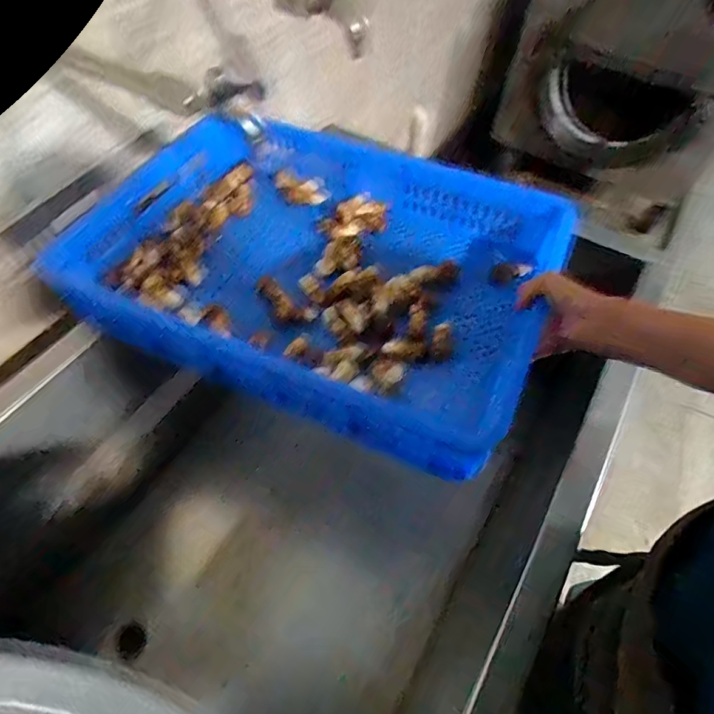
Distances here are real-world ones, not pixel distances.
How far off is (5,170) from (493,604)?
3.047ft

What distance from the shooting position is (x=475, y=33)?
1148 mm

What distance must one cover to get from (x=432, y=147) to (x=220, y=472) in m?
1.39

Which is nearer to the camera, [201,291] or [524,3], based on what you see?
[201,291]

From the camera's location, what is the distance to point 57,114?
61.3 centimetres

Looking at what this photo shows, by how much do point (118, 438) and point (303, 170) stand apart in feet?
1.78

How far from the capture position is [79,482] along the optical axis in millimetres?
710

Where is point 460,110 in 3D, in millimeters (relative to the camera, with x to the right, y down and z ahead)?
(337, -804, 1446)

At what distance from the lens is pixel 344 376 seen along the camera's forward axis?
532mm

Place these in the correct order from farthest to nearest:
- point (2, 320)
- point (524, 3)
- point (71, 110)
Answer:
1. point (524, 3)
2. point (2, 320)
3. point (71, 110)

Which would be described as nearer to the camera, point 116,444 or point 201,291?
point 201,291

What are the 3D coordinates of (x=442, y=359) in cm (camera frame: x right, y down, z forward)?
(10.9, 0.3, 56.6)

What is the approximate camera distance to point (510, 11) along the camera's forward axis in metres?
0.92

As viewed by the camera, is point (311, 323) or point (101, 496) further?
point (101, 496)

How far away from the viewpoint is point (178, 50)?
72.6 centimetres

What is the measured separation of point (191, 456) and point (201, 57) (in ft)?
2.26

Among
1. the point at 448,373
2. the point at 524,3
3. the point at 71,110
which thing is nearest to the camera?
the point at 448,373

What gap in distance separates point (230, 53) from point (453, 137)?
1042 mm

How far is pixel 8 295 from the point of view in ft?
2.26

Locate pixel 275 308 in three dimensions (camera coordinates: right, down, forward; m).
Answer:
(-0.112, -0.067, 0.611)

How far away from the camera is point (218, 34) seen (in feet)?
2.49

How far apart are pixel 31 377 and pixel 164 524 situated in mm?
319

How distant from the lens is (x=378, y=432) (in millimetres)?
499
